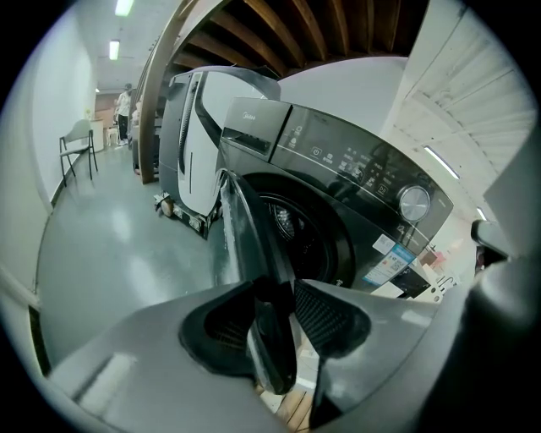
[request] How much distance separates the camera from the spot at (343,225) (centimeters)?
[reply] About 23.1 cm
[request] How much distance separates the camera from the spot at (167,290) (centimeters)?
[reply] About 53.4 cm
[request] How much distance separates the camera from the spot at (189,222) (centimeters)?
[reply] About 84.0 cm
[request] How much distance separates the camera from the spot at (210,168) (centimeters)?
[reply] About 57.4 cm
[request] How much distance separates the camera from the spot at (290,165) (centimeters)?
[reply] About 24.6 cm
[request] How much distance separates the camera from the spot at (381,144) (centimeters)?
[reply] About 15.4 cm
